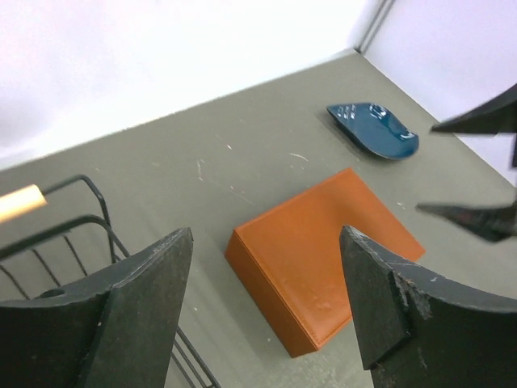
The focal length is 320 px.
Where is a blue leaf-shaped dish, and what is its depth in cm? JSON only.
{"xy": [368, 123], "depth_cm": 70.5}
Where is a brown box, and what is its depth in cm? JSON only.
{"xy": [284, 255], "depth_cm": 39.6}
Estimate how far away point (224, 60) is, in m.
0.634
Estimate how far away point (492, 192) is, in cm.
70.9
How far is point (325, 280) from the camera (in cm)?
38.9
